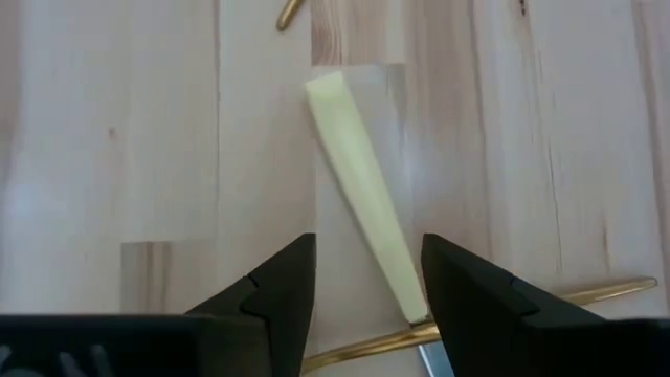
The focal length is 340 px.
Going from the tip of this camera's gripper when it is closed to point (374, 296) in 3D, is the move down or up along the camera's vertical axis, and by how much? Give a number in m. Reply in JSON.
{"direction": "down", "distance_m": 0.029}

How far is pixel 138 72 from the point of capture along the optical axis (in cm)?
16.0

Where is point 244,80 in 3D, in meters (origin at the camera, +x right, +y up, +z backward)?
(-0.046, 0.051, -0.159)

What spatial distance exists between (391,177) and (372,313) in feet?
0.199

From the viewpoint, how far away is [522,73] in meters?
0.159

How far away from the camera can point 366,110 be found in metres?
0.158

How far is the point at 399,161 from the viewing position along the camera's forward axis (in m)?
0.155

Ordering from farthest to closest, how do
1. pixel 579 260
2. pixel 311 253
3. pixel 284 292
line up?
pixel 579 260 > pixel 311 253 > pixel 284 292

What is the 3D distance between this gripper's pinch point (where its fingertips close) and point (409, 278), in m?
0.050

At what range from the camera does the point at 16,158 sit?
6.14 inches

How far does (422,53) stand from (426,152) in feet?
0.156

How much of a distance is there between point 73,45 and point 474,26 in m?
0.193

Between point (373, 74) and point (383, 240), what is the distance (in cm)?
7.7

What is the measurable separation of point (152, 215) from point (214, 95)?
0.062 metres

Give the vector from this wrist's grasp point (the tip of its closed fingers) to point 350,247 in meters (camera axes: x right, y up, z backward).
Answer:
(-0.007, -0.008, -0.042)

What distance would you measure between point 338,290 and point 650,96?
17.1 centimetres

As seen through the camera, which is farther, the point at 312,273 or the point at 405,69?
the point at 405,69

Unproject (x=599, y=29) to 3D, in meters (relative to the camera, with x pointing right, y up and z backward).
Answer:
(0.124, 0.076, -0.161)

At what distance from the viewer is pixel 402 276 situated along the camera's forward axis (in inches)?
5.89

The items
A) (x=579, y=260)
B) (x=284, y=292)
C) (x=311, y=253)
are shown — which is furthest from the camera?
(x=579, y=260)

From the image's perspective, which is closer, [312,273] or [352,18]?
[312,273]

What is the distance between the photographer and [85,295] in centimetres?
14.9

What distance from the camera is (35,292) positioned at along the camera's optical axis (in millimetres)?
150

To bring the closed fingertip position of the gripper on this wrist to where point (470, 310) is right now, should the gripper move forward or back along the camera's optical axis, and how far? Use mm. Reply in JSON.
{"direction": "back", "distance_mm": 34}

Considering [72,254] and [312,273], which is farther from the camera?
[72,254]

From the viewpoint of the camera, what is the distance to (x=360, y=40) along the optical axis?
161mm

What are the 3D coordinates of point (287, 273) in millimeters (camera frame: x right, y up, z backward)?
(-12, -19, -76)
